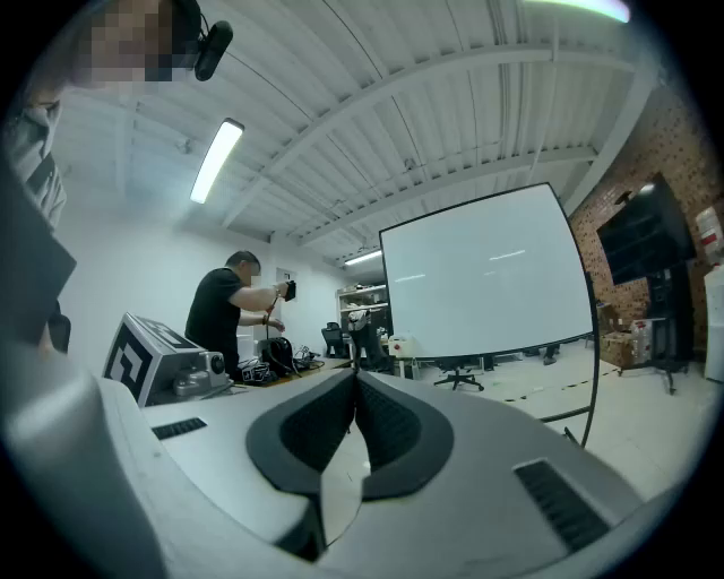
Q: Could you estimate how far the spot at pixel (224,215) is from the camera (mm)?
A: 2188 mm
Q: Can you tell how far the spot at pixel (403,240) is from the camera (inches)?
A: 41.2 in
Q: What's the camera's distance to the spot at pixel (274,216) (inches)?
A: 99.1 in
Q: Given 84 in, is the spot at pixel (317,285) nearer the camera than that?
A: no
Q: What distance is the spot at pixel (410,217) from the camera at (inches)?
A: 112.4 in
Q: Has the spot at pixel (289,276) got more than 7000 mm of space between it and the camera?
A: no
